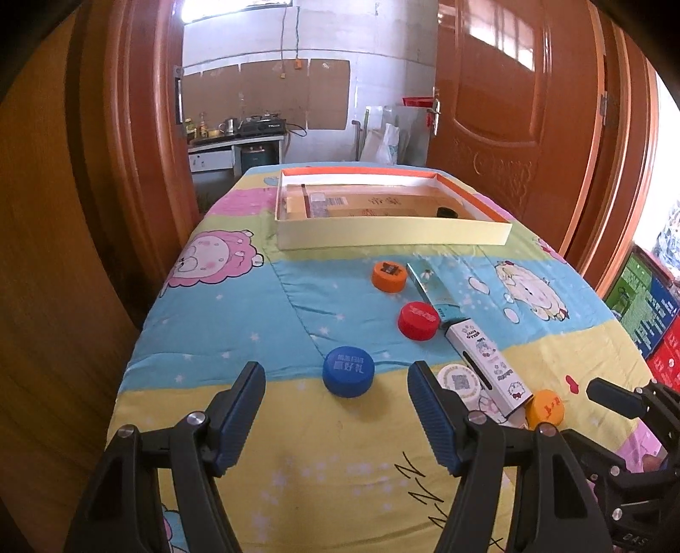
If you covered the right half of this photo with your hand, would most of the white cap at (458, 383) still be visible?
no
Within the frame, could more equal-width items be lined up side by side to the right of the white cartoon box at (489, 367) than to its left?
no
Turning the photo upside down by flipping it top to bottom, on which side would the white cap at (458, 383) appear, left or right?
right
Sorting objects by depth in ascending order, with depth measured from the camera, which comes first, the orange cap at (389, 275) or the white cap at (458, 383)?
the white cap
